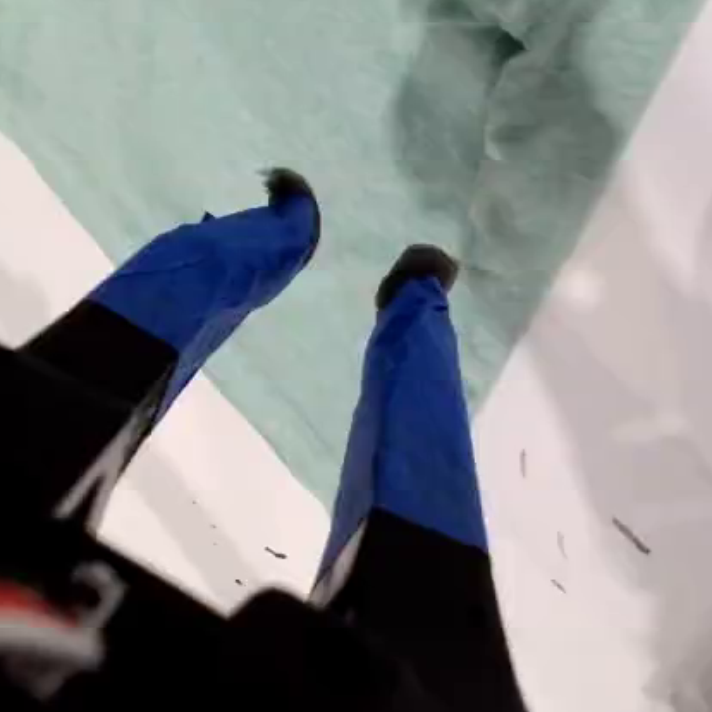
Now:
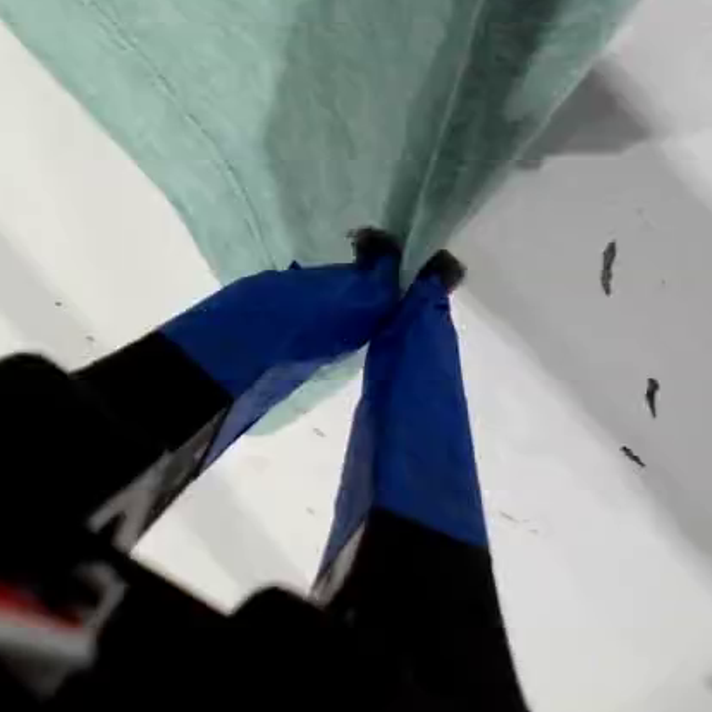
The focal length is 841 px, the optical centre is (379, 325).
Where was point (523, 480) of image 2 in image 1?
[507, 592]
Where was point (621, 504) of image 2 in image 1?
[568, 603]
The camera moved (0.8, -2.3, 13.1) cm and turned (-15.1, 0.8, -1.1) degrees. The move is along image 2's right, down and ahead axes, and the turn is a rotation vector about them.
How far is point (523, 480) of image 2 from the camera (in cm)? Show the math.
In image 1: (507, 592)
Lens distortion: small
Without the rotation = (507, 592) rotated by (15.1, -0.8, 1.1) degrees = (486, 364)
Parallax in y = 364 - 480 = -116 px
Pixels from centre = 364 - 325 = 39 px
Depth = (focal length · move down - pixels from centre · move ahead) / parallax = (841 · (-2.3) - 39 · 13.1) / (-116) = (-1934.3 - 510.9) / (-116) = -2445.2 / (-116) = 21.1 cm
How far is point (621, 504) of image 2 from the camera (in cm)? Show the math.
In image 1: (568, 603)
Lens distortion: small
Without the rotation = (568, 603) rotated by (15.1, -0.8, 1.1) degrees = (544, 375)
Parallax in y = 375 - 504 = -129 px
Pixels from centre = 375 - 325 = 50 px
Depth = (focal length · move down - pixels from centre · move ahead) / parallax = (841 · (-2.3) - 50 · 13.1) / (-129) = (-1934.3 - 655) / (-129) = -2589.3 / (-129) = 20.1 cm
